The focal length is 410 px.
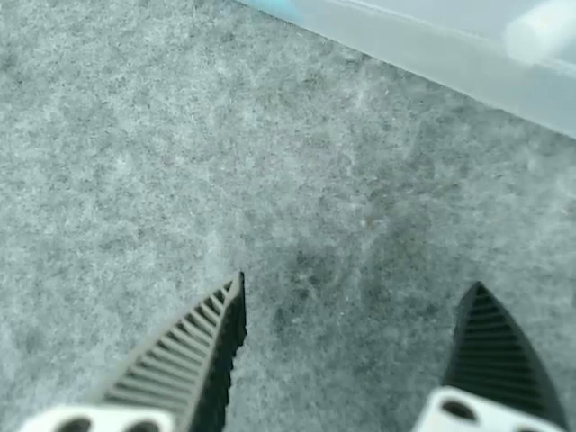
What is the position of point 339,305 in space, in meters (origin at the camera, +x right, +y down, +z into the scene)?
(0.019, 0.032, 0.149)

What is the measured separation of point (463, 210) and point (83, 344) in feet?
0.505

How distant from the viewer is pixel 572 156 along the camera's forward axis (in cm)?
15.1

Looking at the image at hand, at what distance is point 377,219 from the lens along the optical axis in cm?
15.5

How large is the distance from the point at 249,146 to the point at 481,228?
0.096 m

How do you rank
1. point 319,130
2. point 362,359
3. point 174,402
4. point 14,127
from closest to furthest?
point 174,402 < point 362,359 < point 319,130 < point 14,127

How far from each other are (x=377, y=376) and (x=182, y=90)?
0.471 feet

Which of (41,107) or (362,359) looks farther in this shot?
(41,107)

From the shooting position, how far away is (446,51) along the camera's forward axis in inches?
6.70

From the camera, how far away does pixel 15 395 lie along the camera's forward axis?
156 mm

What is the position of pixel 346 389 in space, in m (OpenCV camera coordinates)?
(0.021, 0.059, 0.141)

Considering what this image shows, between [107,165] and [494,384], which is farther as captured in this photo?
[107,165]

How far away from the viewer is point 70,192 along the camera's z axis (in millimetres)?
177

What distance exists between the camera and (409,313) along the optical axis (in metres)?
0.145

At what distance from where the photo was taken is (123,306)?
16.0 centimetres

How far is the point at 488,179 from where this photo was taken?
15.3 centimetres

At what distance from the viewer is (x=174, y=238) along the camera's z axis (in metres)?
0.165

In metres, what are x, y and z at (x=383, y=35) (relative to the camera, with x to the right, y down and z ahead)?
(0.042, -0.079, 0.177)

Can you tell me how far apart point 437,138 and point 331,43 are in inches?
2.48

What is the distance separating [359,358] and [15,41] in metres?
0.223

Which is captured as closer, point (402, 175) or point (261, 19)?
point (402, 175)

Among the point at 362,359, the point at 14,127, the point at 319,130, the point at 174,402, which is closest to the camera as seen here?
the point at 174,402

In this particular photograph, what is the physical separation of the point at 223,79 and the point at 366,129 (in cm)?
6.8
